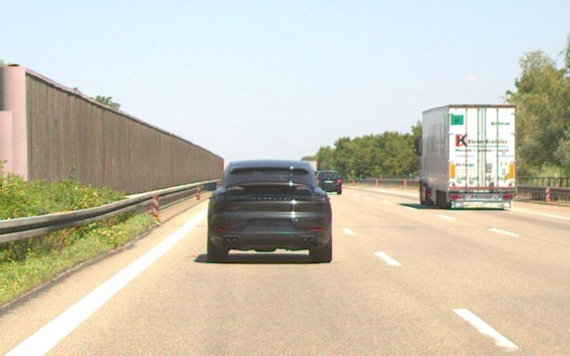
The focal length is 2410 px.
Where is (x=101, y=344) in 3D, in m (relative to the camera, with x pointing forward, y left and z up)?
(20.68, 1.57, -1.41)

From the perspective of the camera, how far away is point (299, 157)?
3774 centimetres

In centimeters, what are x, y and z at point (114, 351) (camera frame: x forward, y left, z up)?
(1978, 140, -141)

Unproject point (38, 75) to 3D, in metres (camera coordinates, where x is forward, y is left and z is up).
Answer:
(47.94, 4.90, 2.02)

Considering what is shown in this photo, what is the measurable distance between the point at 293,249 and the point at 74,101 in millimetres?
20315

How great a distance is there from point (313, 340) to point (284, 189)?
15154 millimetres

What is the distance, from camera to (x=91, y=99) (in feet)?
198

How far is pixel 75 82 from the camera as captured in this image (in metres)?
55.5

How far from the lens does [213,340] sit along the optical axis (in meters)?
20.9

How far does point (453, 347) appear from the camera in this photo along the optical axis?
67.1 feet

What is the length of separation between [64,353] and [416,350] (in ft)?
9.63

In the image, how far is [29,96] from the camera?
48.0 m

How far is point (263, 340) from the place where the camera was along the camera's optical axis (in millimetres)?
20975

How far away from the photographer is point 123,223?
49168mm

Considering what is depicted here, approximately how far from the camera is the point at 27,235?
32552 millimetres
